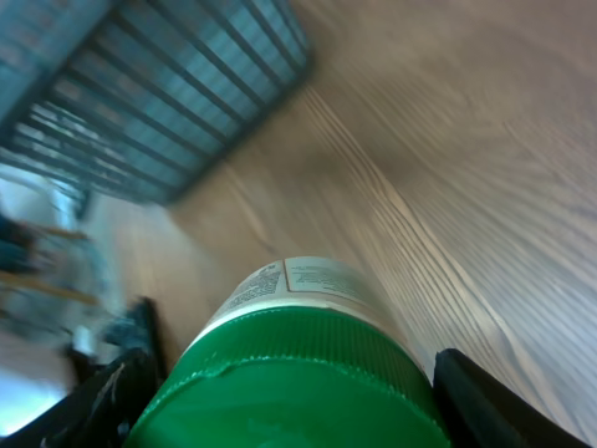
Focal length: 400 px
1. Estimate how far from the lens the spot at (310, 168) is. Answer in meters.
0.519 meters or so.
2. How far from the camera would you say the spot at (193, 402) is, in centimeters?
Depth: 7.6 centimeters.
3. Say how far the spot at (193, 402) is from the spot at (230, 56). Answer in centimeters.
About 46.4 centimeters.
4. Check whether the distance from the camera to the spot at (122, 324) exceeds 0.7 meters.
no
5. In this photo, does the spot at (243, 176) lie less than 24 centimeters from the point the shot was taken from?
no
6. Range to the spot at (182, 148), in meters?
I'd say 0.547 meters.
